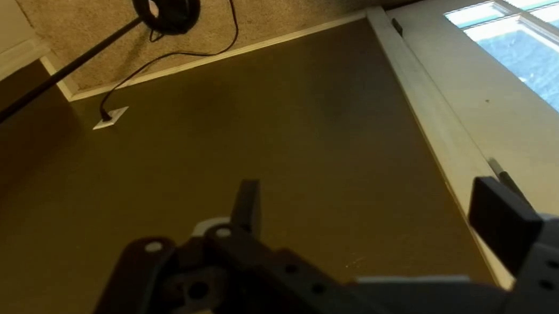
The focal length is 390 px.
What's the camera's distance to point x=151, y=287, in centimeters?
9.5 cm.
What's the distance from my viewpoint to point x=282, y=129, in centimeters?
74.9 cm.
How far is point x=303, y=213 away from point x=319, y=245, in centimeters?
6.6 cm.
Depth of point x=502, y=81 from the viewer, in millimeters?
655 mm.
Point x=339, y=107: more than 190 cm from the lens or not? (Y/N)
N.
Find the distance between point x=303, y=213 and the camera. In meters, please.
0.537 m.
